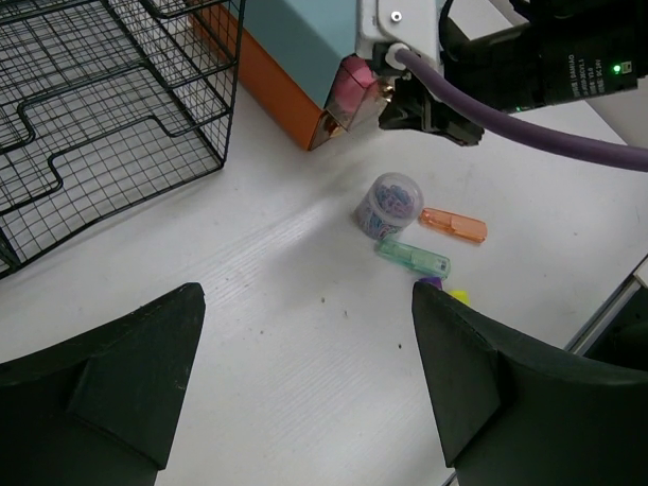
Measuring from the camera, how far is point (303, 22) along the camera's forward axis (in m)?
0.369

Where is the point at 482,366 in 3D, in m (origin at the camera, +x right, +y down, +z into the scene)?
(0.032, 0.025, 0.083)

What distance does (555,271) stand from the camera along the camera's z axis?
52.0 cm

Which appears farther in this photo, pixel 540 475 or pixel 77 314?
pixel 77 314

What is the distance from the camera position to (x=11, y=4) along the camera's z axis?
18.27 inches

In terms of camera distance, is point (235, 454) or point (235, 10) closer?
point (235, 454)

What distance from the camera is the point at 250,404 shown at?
37.3 centimetres

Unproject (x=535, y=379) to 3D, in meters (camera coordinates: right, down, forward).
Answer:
(0.032, 0.021, 0.063)

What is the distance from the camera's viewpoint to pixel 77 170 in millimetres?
415

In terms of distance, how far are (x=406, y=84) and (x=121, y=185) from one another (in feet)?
0.985

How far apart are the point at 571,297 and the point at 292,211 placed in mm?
359

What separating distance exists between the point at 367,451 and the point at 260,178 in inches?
11.77

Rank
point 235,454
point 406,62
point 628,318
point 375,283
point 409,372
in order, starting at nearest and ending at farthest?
point 406,62, point 235,454, point 409,372, point 375,283, point 628,318

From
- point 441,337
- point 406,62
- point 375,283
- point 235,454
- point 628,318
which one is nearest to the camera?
point 441,337

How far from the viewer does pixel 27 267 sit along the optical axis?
36.9 cm

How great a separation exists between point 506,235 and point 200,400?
40.2 centimetres

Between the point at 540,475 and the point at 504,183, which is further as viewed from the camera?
the point at 504,183

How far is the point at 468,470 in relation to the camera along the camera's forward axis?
9.3 centimetres

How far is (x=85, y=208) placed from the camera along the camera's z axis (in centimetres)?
40.0

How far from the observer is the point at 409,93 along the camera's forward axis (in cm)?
28.9

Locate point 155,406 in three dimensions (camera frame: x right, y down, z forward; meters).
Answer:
(-0.044, 0.043, 0.107)

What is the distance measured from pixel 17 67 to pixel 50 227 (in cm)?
19.5

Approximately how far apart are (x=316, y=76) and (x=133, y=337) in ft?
1.154
